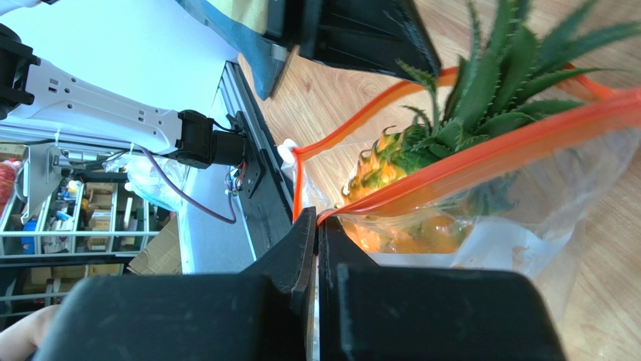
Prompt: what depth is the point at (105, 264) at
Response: The point at (105, 264) sits about 4343 mm away.

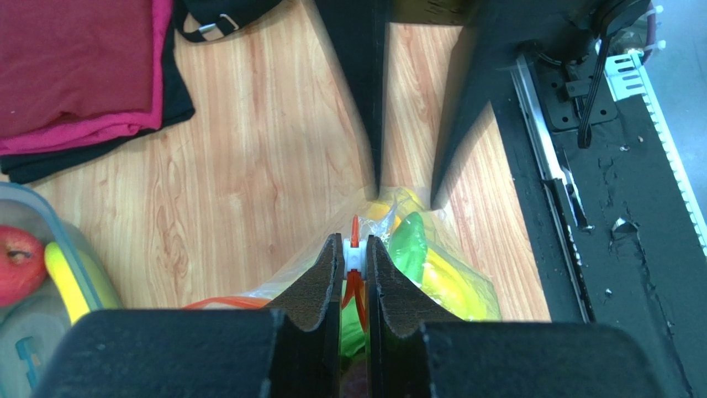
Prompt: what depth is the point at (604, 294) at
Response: The point at (604, 294) sits about 344 mm away.

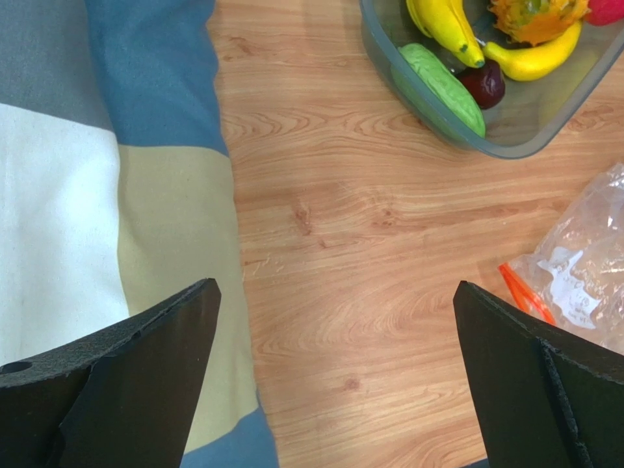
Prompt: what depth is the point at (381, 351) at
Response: The point at (381, 351) sits about 426 mm away.

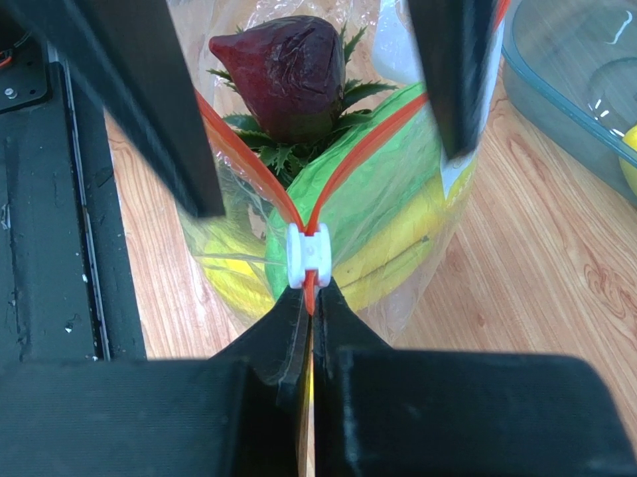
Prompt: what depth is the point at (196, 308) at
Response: The point at (196, 308) sits about 353 mm away.

